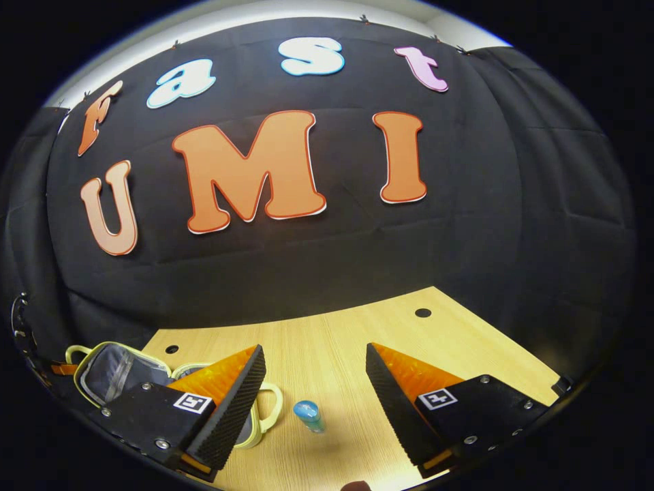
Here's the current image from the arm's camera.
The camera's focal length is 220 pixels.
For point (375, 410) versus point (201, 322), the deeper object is point (201, 322).
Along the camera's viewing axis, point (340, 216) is 58 centimeters out.
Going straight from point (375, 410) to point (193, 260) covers 62 centimeters.
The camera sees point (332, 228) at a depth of 59 centimeters.
